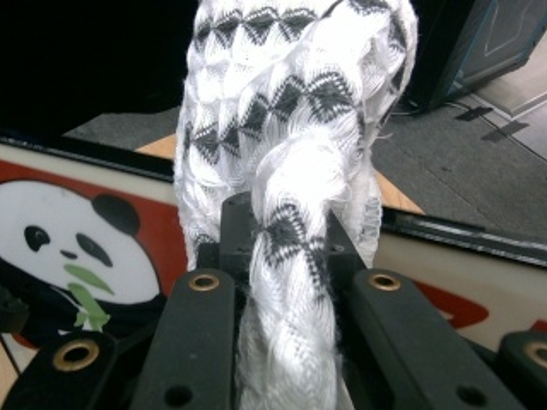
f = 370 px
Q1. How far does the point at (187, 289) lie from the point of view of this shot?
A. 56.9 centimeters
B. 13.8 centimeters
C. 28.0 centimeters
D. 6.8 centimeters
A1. D

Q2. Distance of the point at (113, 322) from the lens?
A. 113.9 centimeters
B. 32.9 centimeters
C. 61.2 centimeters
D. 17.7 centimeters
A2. D

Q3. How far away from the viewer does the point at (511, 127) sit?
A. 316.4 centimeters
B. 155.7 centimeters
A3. B

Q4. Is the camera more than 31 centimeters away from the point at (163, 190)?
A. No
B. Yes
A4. A

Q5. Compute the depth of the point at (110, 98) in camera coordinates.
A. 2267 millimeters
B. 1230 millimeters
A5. B

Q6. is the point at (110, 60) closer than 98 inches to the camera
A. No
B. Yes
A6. B

